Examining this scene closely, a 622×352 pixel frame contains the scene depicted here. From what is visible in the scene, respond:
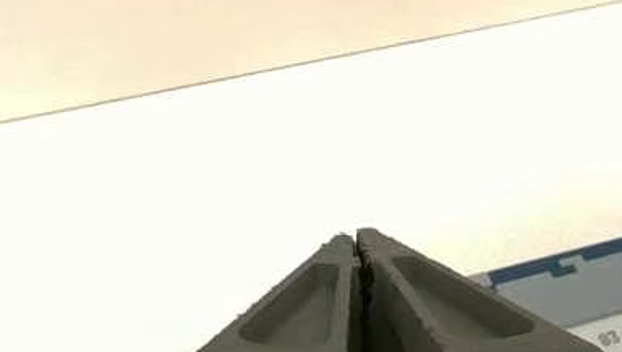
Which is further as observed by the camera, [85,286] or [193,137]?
[193,137]

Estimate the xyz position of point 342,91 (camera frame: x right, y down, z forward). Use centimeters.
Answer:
(2.8, -7.5, 61.6)

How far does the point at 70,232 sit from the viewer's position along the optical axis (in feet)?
1.705

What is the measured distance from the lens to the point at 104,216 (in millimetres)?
530

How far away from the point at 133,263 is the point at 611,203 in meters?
0.359

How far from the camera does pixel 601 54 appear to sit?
25.61 inches

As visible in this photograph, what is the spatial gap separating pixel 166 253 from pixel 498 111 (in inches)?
11.89

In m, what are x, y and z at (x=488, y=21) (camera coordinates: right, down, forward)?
(0.173, -0.151, 0.681)

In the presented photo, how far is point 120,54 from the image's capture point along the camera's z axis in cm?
58.6

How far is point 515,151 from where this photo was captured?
57.0 centimetres

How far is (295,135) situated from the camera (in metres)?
0.583

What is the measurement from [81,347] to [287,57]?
0.313 metres

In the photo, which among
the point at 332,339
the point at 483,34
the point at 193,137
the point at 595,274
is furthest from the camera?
the point at 483,34

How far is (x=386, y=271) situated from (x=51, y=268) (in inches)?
17.12

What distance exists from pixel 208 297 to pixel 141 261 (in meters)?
0.058

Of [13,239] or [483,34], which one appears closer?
[13,239]

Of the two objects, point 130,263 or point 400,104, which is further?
point 400,104

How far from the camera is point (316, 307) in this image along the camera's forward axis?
10.1 centimetres

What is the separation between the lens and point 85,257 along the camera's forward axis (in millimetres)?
507

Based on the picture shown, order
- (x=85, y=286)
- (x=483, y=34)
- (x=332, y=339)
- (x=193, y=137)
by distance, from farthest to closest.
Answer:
(x=483, y=34) → (x=193, y=137) → (x=85, y=286) → (x=332, y=339)

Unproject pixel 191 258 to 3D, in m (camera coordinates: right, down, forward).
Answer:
(-0.085, 0.059, 0.506)

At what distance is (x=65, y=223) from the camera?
1.724ft

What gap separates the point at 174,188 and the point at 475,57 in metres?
0.301
